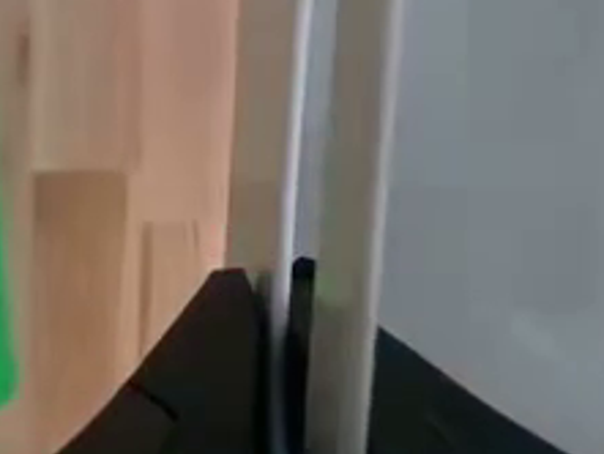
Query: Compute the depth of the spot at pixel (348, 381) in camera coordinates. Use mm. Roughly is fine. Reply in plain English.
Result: The depth is 77 millimeters.
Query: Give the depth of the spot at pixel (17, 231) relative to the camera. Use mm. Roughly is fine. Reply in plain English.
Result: Close to 324 millimeters.
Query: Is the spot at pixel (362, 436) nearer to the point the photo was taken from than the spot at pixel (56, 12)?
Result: yes
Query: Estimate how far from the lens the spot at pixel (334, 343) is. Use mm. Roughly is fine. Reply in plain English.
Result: Its depth is about 84 millimeters.
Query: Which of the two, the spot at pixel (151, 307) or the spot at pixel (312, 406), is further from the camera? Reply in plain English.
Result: The spot at pixel (151, 307).
